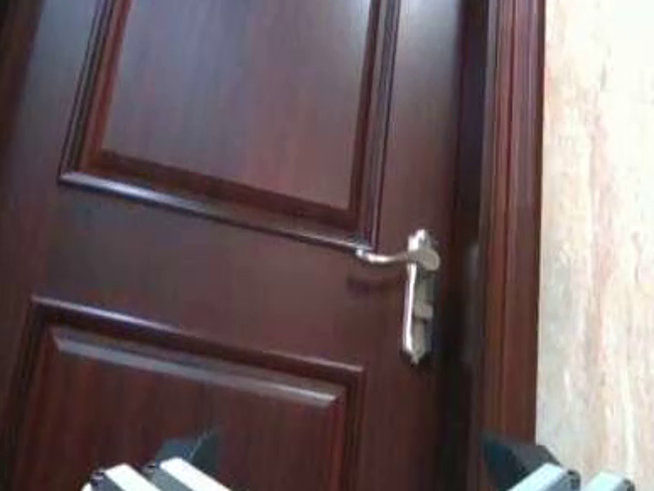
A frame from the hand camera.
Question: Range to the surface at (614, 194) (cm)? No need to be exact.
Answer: 76 centimetres

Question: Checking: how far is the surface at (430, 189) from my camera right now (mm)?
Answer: 839 millimetres

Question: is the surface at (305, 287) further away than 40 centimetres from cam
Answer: Yes

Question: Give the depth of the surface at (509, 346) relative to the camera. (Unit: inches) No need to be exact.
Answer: 26 inches

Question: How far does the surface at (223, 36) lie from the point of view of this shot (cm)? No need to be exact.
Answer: 84 centimetres

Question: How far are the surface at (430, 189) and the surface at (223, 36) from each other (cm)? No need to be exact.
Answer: 36 centimetres

